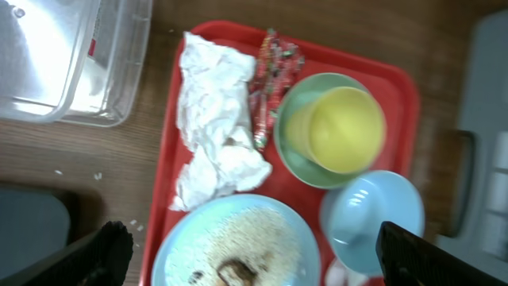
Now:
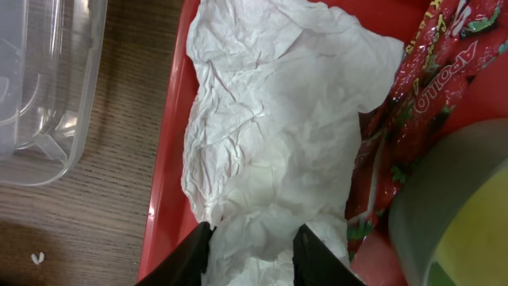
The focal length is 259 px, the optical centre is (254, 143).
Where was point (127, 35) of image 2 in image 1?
[151, 63]
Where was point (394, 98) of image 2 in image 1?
[264, 81]
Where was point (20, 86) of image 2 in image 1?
[108, 82]
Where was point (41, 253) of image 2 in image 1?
[100, 173]
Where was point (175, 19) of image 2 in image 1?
[172, 56]
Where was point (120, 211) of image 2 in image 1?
[144, 146]
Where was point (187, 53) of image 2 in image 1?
[180, 65]
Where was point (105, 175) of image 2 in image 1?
[137, 127]
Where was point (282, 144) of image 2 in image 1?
[218, 94]
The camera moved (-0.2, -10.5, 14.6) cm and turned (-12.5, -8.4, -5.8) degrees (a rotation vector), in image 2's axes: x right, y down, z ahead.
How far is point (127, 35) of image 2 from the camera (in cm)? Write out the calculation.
Match in image 1: (151, 63)
Lens distortion: small
Corrected for the turn = (151, 63) rotated by (12.5, 8.4, 5.8) degrees = (197, -8)
Disparity in x = 197 - 127 = 70 px
Pixels from centre = 197 - 254 = -57 px
Depth = (focal length * move right - pixels from centre * move ahead) / disparity = (259 * (-0.2) - (-57) * 14.6) / 70 = (-51.8 - (-832.2)) / 70 = 780.4 / 70 = 11.1 cm
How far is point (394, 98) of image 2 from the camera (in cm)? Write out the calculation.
Match in image 1: (264, 81)
Lens distortion: small
Corrected for the turn = (264, 81) rotated by (12.5, 8.4, 5.8) degrees = (315, 19)
Disparity in x = 315 - 394 = -79 px
Pixels from centre = 315 - 254 = 61 px
Depth = (focal length * move right - pixels from centre * move ahead) / disparity = (259 * (-0.2) - 61 * 14.6) / (-79) = (-51.8 - 890.6) / (-79) = -942.4 / (-79) = 11.9 cm
